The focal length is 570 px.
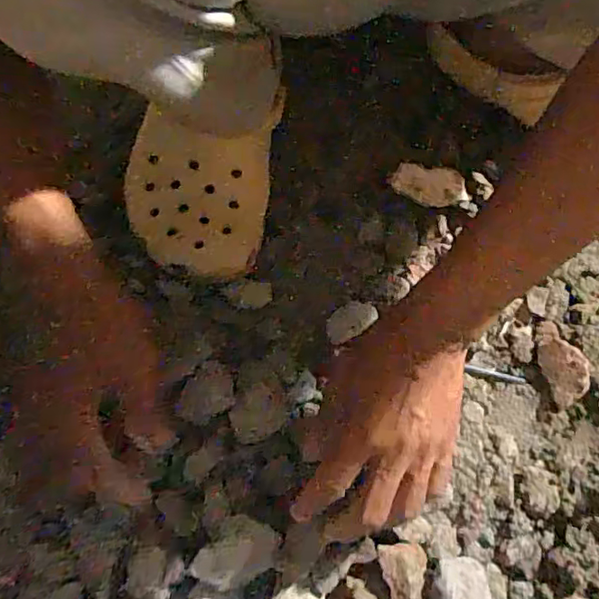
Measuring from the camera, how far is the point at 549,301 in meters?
0.455

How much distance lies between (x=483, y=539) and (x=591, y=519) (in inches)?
3.19

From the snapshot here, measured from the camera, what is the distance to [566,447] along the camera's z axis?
42.7 centimetres

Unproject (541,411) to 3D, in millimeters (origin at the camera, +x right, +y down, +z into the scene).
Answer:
(192, 88, 437)

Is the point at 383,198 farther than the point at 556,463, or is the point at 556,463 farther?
the point at 383,198

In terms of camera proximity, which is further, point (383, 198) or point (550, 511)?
point (383, 198)

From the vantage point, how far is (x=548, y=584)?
406mm

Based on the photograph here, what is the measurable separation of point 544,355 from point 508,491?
0.109m

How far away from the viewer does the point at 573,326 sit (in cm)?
44.7

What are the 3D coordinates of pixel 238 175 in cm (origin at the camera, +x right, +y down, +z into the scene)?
(-4.7, -10.0, 46.3)

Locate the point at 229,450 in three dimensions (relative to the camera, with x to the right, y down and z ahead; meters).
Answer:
(-0.049, 0.109, 0.444)

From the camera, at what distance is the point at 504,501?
42.7 centimetres

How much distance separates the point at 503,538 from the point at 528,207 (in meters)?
0.264

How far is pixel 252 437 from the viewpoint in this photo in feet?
1.470

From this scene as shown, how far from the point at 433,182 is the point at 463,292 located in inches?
3.92

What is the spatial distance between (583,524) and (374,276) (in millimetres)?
246

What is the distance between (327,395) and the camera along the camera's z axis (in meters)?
0.460

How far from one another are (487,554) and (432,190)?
0.952 ft

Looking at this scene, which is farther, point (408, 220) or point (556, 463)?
point (408, 220)

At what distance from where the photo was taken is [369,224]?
18.99 inches

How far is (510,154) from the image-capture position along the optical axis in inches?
18.32
